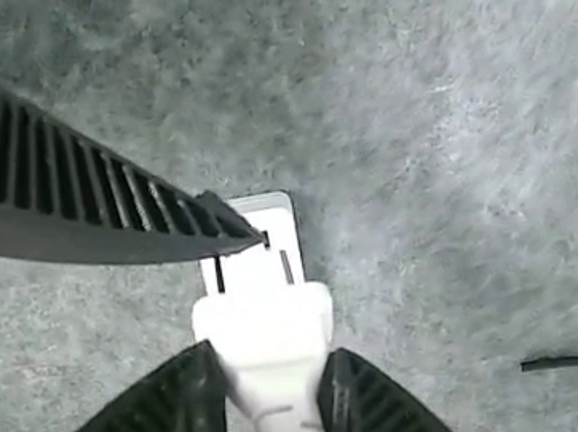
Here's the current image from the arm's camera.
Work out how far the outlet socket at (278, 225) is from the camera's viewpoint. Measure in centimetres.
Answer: Roughly 21 cm from the viewpoint.
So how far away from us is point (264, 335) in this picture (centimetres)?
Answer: Maybe 13 cm.
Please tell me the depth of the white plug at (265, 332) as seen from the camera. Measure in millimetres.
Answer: About 133 mm.
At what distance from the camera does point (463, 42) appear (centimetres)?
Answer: It's 22 cm away.
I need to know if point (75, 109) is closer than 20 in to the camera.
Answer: Yep
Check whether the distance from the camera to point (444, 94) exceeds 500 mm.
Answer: Nope
